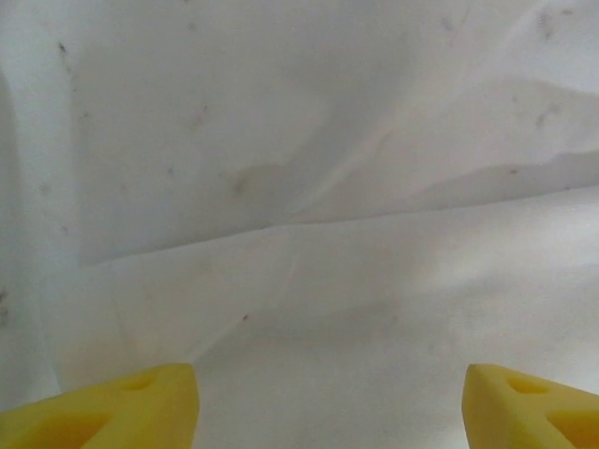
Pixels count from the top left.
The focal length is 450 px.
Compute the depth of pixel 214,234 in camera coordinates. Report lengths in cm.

11.5

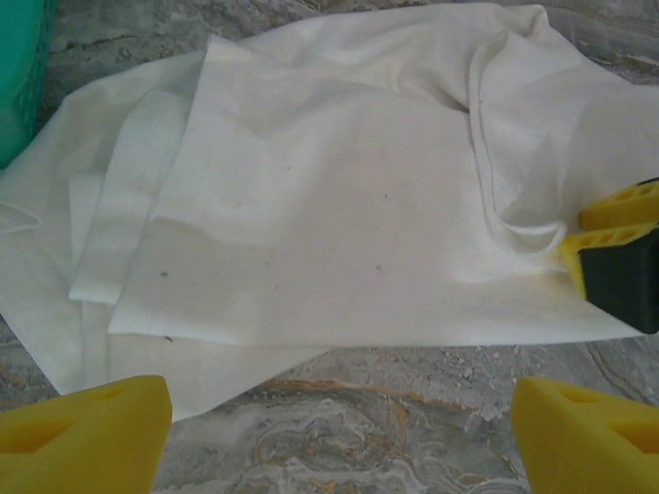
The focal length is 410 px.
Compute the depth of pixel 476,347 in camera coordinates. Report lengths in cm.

23.6

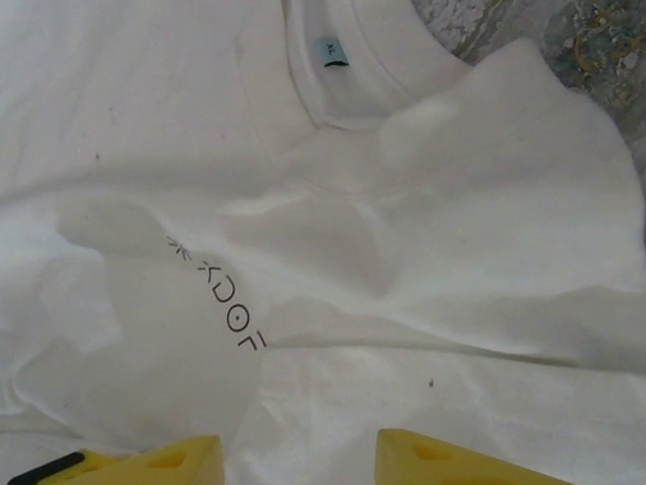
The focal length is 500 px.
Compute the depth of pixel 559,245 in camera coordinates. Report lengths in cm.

18.1

